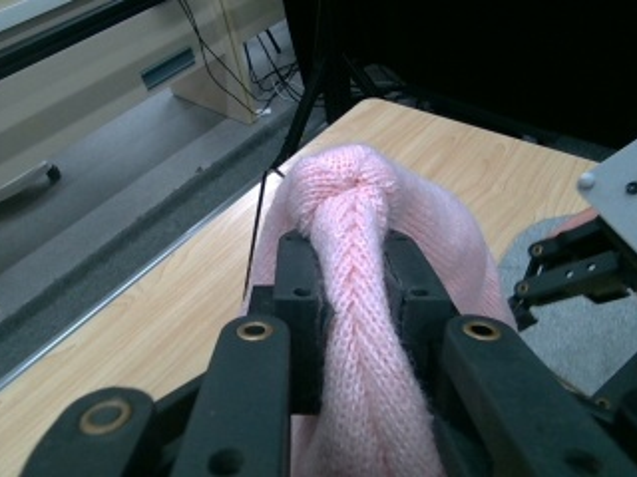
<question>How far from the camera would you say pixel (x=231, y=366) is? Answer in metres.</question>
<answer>about 0.063 meters</answer>
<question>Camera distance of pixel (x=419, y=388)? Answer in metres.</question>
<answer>about 0.078 meters</answer>
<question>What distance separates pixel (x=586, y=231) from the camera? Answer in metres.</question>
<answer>about 0.217 meters</answer>
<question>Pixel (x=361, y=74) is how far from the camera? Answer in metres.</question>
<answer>about 1.572 meters</answer>
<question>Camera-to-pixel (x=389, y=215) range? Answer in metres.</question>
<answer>about 0.111 meters</answer>
